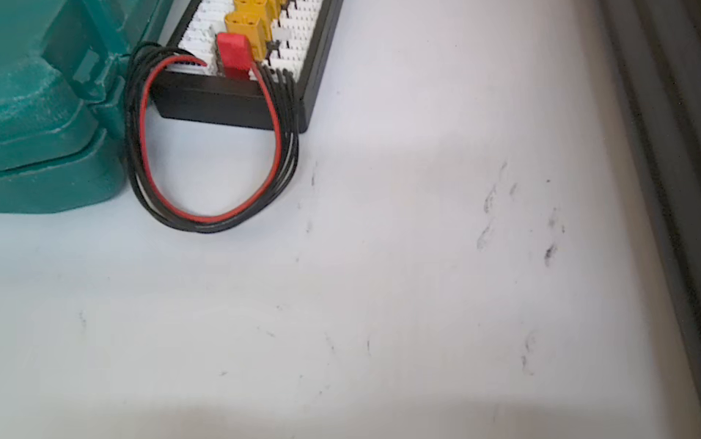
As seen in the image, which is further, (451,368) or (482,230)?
(482,230)

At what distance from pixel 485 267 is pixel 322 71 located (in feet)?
0.375

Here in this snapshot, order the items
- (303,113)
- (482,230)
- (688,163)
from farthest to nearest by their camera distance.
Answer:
(303,113)
(482,230)
(688,163)

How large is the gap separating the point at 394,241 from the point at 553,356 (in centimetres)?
6.6

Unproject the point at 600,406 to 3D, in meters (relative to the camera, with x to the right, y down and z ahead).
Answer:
(0.077, 0.054, 0.144)

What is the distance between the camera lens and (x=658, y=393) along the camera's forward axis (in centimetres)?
14.6

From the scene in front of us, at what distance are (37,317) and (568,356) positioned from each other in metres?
0.176

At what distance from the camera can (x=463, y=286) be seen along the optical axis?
0.556 feet

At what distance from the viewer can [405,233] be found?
18.3cm

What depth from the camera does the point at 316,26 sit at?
23.2 centimetres

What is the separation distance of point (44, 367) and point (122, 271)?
1.46 inches

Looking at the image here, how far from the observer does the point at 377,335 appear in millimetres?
160

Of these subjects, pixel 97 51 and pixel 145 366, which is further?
pixel 97 51

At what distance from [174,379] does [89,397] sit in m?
0.026

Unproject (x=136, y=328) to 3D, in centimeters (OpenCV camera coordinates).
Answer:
(-7.1, 3.4, 16.3)

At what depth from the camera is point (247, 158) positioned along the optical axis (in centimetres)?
20.5

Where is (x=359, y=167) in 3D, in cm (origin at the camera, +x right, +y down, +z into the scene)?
(0.4, -1.9, 20.3)

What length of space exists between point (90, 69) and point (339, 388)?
0.443 ft

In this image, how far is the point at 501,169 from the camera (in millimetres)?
200

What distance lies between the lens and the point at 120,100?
188 millimetres

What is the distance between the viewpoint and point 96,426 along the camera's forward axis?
145mm

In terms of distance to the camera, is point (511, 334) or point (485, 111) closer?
point (511, 334)

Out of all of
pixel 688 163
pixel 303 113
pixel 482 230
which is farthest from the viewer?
pixel 303 113
